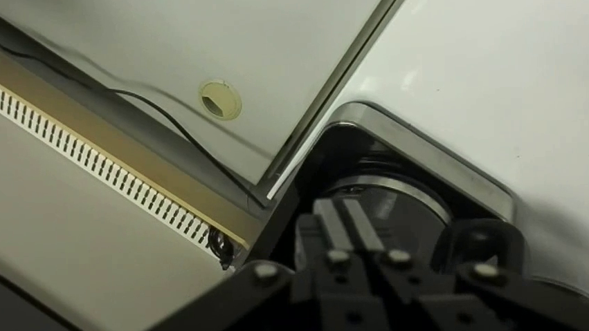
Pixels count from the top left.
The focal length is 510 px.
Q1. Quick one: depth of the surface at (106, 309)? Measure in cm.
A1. about 63.1 centimeters

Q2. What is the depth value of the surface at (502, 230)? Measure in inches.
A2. about 17.9 inches

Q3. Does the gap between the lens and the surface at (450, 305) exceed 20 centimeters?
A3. no

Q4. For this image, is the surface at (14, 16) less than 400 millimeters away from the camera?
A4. no

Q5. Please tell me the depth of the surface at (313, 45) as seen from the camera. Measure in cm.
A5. about 71.1 centimeters

